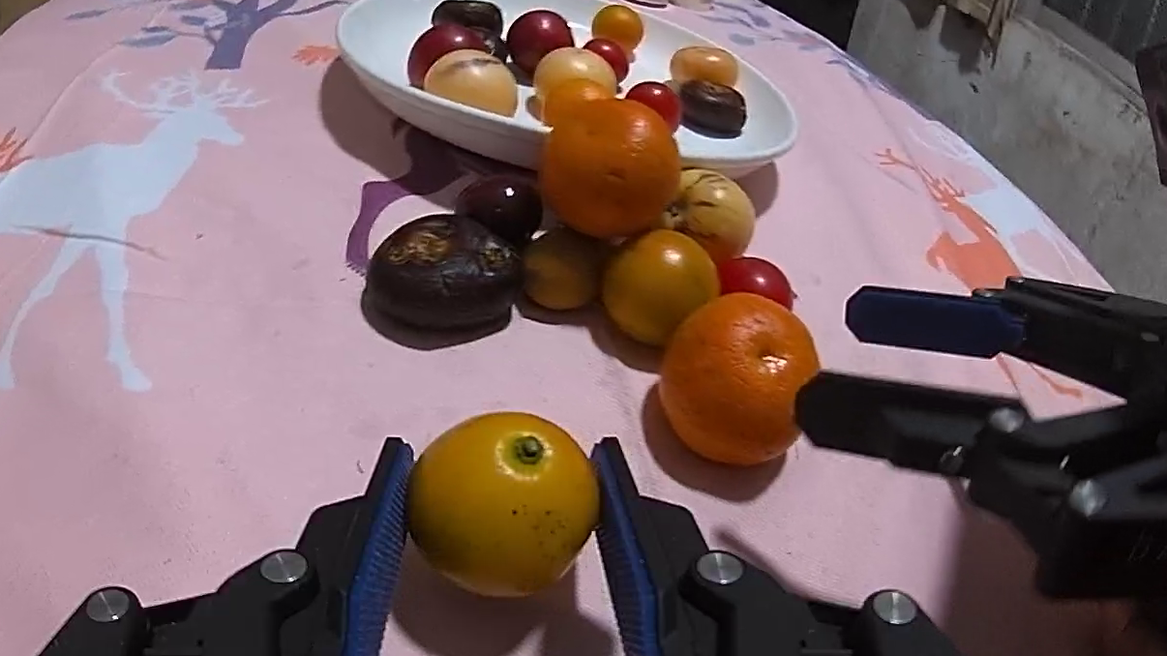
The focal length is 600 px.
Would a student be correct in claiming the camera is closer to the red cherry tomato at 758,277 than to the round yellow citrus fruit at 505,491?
No

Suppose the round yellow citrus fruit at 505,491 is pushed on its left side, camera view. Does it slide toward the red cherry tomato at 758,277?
Yes

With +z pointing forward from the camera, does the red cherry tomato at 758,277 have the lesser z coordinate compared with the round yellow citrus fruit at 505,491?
No

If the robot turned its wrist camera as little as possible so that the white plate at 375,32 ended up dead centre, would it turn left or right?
Left

